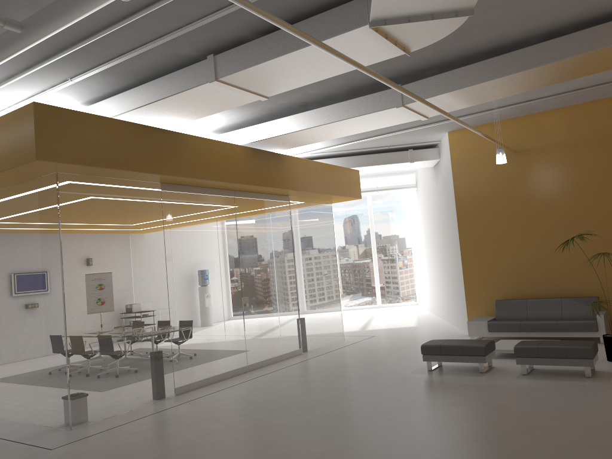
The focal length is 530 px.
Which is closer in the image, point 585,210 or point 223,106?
point 223,106

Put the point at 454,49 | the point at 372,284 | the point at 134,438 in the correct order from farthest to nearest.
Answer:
the point at 372,284 → the point at 454,49 → the point at 134,438

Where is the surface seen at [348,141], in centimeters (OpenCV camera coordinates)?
(95, -198, 1199)

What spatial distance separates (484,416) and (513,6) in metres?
4.57

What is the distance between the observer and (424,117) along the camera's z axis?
8.47 metres

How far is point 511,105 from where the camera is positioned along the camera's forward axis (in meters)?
10.0

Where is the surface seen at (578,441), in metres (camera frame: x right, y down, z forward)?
(2.47, 1.93, 4.81)

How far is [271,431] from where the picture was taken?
5.91 metres

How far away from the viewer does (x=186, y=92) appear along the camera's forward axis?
672 centimetres

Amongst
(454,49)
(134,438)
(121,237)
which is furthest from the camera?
(121,237)

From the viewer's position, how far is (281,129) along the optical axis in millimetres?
9003

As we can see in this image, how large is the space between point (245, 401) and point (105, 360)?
198 centimetres

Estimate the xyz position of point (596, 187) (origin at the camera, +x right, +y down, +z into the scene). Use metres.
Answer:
(5.60, -0.81, 10.21)

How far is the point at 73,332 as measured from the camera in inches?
268

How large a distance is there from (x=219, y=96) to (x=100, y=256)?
2.72 metres

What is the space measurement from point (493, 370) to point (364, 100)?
4522mm

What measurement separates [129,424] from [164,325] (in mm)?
1666

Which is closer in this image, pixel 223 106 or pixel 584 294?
pixel 223 106

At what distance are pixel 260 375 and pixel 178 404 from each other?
6.28 feet

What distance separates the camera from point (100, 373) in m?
7.07

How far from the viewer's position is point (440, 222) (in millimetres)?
13760

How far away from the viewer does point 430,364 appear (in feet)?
27.1

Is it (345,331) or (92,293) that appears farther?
(345,331)
